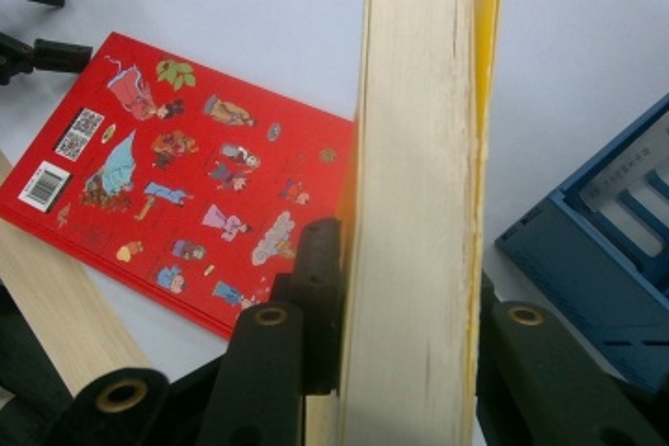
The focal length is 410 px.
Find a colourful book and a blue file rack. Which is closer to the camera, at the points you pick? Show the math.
Colourful book: at (179, 171), depth: about 29.6 cm
Blue file rack: at (638, 292), depth: about 17.8 cm
Depths: 17.8 < 29.6
Answer: blue file rack
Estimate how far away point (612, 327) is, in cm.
21.6
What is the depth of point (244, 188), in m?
0.288
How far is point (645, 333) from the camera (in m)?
0.193
